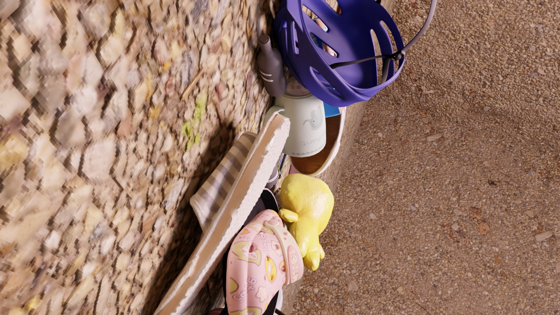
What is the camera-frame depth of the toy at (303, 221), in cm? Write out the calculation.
Edges: (322, 180), (306, 267)
Real size across the line of sight ≈ 16.0 cm
Apparent size = √((322 - 306)² + (267 - 180)²) = 88 px
Focal length ≈ 400 px
Distance from the camera = focal length · real size / apparent size = 400 · 16.0 / 88 = 72.7 cm
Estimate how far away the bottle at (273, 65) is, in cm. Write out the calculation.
Edges: (263, 34), (276, 96)
Real size across the line of sight ≈ 7.8 cm
Apparent size = √((276 - 263)² + (96 - 34)²) = 63 px
Distance from the camera = focal length · real size / apparent size = 400 · 7.8 / 63 = 49.5 cm
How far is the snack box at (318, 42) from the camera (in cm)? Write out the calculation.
Edges: (319, 19), (336, 115)
Real size across the line of sight ≈ 16.0 cm
Apparent size = √((336 - 319)² + (115 - 19)²) = 97 px
Distance from the camera = focal length · real size / apparent size = 400 · 16.0 / 97 = 66.0 cm
